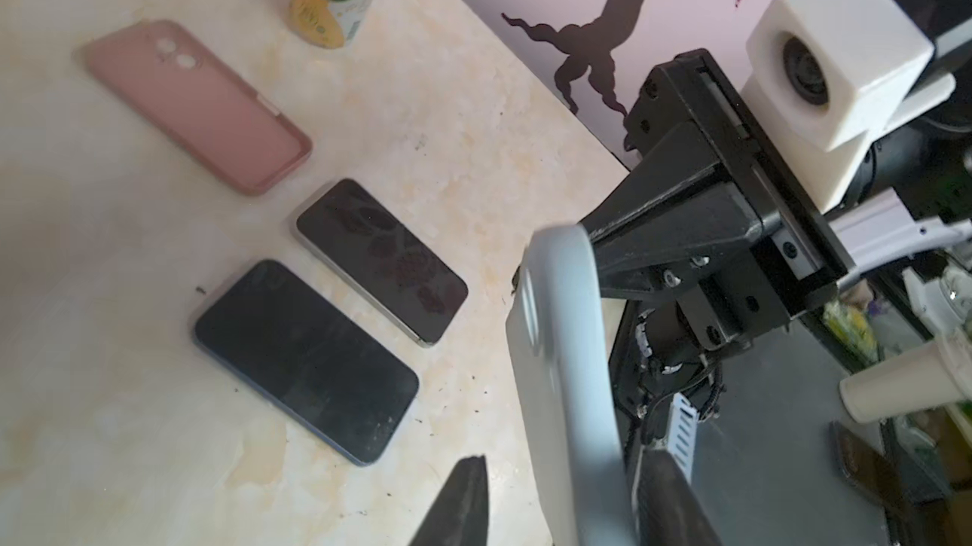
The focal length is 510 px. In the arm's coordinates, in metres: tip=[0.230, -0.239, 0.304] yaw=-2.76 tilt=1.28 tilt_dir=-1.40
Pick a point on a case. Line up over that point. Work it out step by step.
Case: pixel (566, 391)
Spot straight below the gripper: (558, 484)
Gap right in the image ~ -0.006 m
Gap up in the image ~ 0.012 m
Image right, in the arm's axes = (cos(yaw), sin(yaw)) = (cos(-2.76), sin(-2.76)) = (-0.928, -0.372)
Image up, in the arm's axes = (-sin(yaw), cos(yaw)) = (0.372, -0.928)
Move = gap right * image right + gap up * image up = -0.006 * (-0.928, -0.372) + 0.012 * (0.372, -0.928) = (0.010, -0.009) m
New position = tip + move = (0.230, -0.239) + (0.010, -0.009) = (0.240, -0.248) m
Length of the move = sqrt(0.010**2 + (-0.009)**2) = 0.013 m
Lined up before moving (within 0.02 m)? 0.013 < 0.02, so yes
